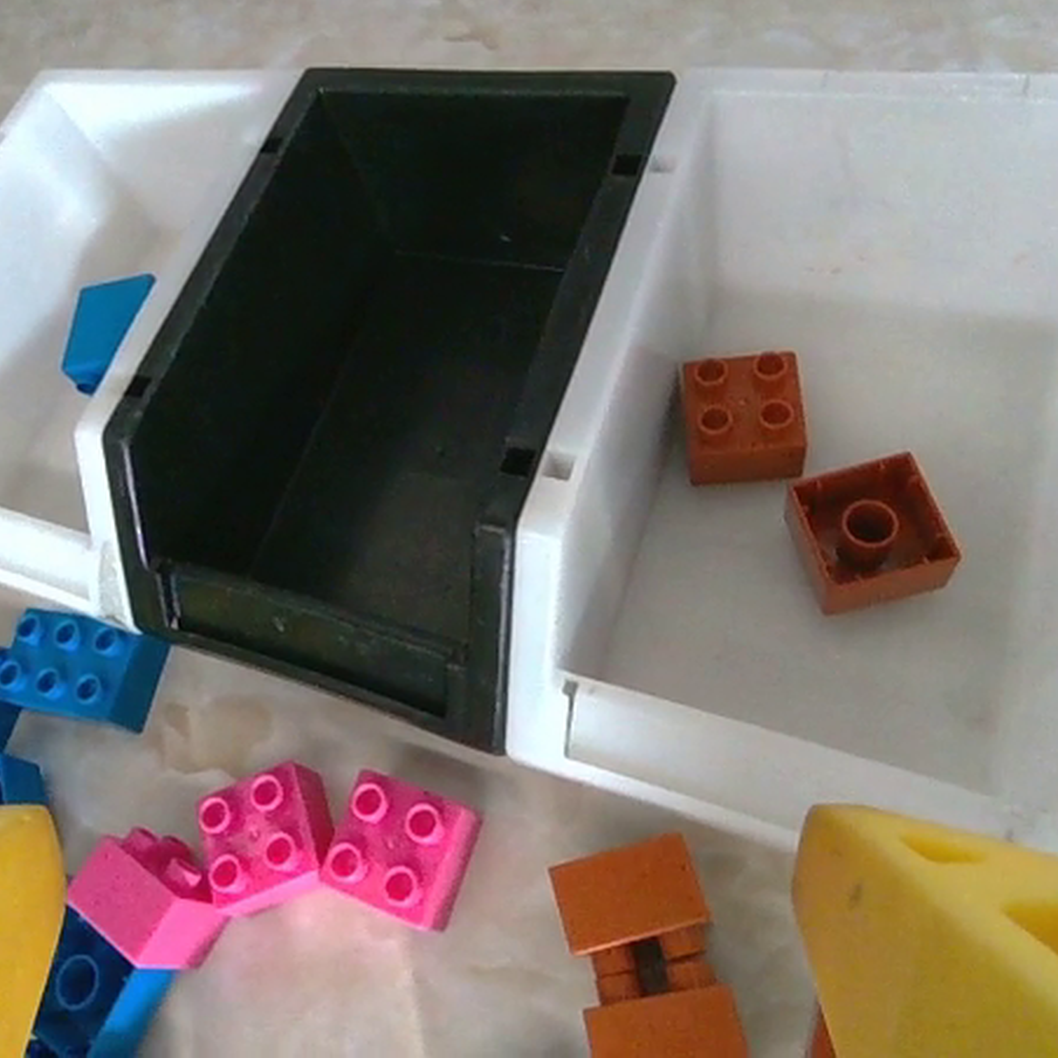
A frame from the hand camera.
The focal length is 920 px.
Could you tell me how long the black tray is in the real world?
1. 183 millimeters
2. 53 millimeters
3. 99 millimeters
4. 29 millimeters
1. 183 millimeters
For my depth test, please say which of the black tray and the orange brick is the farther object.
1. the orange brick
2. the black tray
2. the black tray
